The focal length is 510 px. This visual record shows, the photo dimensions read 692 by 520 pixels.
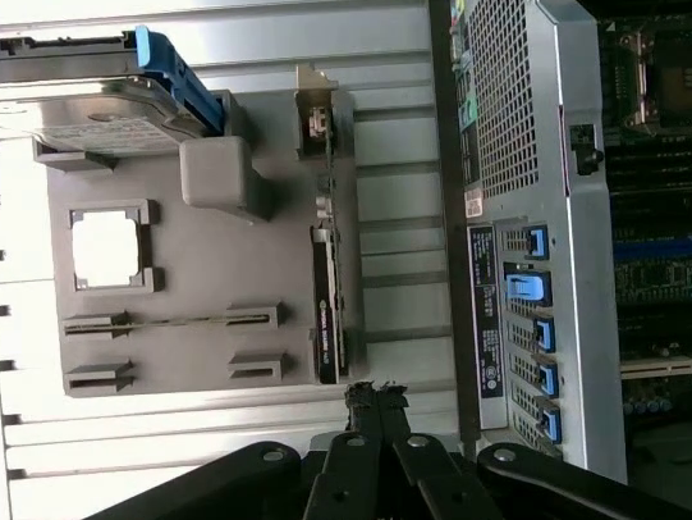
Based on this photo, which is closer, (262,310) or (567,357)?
(567,357)

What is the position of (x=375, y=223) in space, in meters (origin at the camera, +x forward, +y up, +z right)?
(0.363, 0.026, 0.021)

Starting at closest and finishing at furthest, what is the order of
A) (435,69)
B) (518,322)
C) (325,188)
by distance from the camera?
(325,188) → (518,322) → (435,69)

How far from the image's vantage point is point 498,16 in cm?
25.3

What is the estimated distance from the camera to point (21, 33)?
36.2 centimetres

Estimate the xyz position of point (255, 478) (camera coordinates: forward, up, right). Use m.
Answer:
(0.094, -0.041, -0.017)

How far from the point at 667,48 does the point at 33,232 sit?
1.524 ft

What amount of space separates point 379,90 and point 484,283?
0.16 meters

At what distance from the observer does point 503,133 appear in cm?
26.1

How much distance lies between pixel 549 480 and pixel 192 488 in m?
0.07

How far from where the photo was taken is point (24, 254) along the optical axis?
1.193 feet

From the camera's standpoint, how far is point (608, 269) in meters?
0.20

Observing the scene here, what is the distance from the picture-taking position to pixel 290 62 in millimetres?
360

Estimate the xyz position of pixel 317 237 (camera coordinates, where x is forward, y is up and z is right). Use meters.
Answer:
(0.287, 0.013, -0.016)

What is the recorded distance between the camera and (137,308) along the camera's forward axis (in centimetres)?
35.5

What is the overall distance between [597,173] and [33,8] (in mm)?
393

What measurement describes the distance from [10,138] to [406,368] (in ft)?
1.09

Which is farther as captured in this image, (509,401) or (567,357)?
(509,401)

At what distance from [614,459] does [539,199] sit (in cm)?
11.0

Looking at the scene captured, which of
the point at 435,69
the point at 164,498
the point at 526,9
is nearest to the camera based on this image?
the point at 164,498

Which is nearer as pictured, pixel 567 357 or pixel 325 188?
pixel 567 357

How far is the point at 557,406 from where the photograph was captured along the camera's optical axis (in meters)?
0.22

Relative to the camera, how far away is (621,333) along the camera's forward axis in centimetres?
34.7
